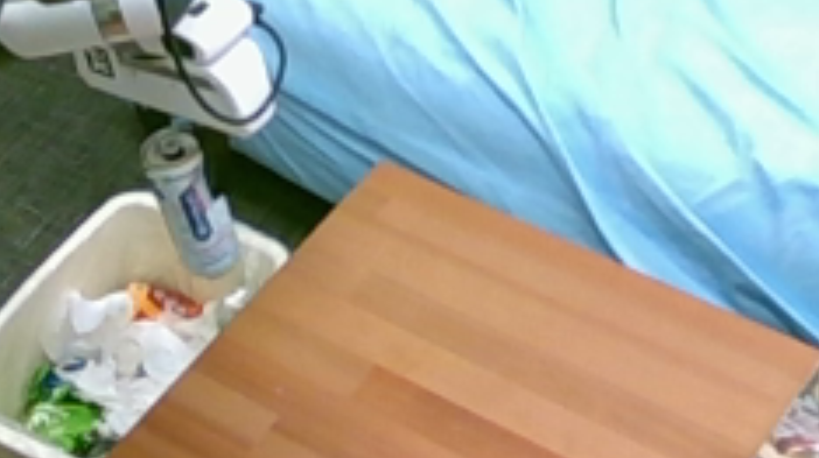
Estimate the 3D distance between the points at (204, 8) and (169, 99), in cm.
10.5
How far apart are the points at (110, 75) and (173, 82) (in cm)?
8.1
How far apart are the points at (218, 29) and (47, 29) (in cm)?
15.1
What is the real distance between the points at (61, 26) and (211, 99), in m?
0.179
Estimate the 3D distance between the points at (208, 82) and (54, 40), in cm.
16.5
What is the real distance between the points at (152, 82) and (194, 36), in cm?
10.5
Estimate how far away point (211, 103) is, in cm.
113.9
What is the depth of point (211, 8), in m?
1.100
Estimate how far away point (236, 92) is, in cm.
110.6
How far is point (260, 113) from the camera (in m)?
1.133
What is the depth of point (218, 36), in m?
1.086
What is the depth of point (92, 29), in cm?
99.4
